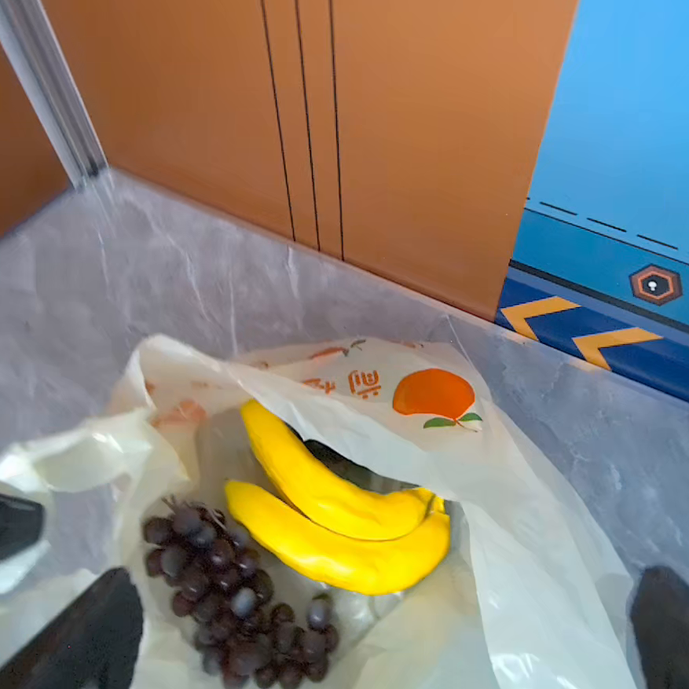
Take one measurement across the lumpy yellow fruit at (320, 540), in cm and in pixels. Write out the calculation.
True size ≈ 15.1 cm
Opposite edges: (246, 529), (441, 560)
Size in pixels = √((441 - 246)² + (560 - 529)²) = 197 px
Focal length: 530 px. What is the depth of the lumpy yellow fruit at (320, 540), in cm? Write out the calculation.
Distance = focal length · true size / size in pixels = 530 · 15.1 / 197 = 40.6 cm
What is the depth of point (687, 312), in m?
0.497
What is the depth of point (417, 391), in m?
0.383
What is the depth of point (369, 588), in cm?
39.3
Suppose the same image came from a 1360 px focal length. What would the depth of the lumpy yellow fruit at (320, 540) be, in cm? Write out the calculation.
Distance = focal length · true size / size in pixels = 1360 · 15.1 / 197 = 104.2 cm
